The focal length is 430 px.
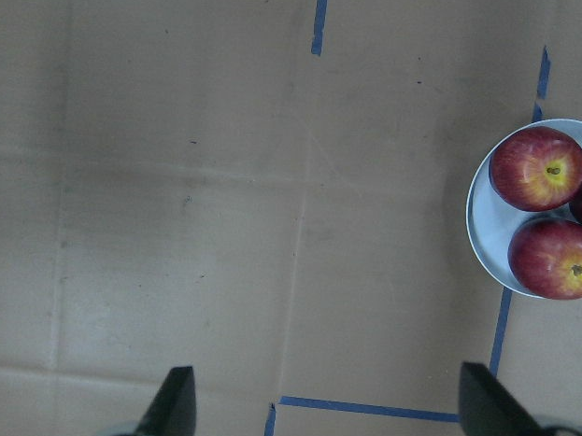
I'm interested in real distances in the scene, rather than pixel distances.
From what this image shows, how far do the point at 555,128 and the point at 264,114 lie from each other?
29.2 centimetres

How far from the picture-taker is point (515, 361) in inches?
18.69

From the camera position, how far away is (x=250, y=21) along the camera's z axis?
438 millimetres

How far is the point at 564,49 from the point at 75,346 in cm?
60.2

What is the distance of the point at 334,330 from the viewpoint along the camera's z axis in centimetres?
46.9

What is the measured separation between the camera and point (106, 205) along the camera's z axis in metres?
0.455

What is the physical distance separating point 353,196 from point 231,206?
0.422ft

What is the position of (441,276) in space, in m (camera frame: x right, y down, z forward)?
(0.161, 0.063, 0.464)

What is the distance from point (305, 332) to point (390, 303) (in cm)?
9.7

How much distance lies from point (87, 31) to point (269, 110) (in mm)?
200

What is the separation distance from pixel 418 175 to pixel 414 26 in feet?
0.495

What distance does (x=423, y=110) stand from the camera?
44.7 centimetres

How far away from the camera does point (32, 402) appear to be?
0.475 metres

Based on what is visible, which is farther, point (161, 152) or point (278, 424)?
point (278, 424)

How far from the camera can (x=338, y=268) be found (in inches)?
18.21

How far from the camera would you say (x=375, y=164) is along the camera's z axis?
1.483ft

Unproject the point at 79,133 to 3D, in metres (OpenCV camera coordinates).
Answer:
(-0.217, -0.088, 0.447)

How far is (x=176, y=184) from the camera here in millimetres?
453

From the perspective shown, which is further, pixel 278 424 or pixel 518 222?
pixel 278 424

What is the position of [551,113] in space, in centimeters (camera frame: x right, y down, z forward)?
(27.0, -10.8, 44.8)
